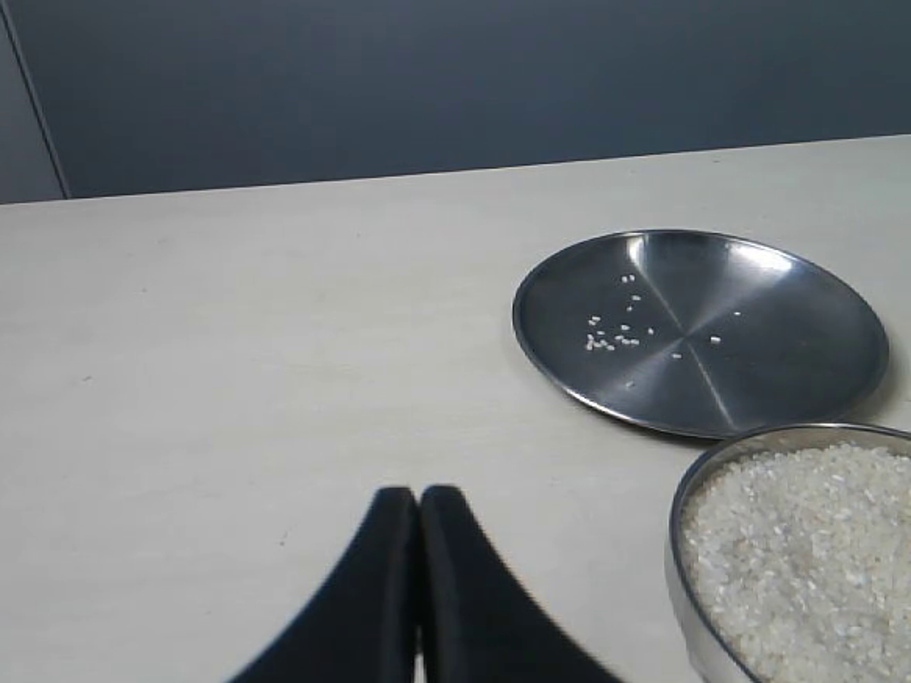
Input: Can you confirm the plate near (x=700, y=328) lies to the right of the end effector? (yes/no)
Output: Yes.
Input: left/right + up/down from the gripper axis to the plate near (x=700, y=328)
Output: 0.17m to the right; 0.08m down.
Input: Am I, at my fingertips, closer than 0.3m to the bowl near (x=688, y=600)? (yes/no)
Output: Yes.
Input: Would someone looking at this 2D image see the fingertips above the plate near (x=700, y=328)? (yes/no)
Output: No.
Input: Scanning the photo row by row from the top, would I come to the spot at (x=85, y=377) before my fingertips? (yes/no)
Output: Yes.
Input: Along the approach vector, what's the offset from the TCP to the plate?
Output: 0.33m.
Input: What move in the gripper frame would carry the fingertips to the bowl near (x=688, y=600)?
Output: 0.08m to the right; 0.09m down; 0.09m forward.
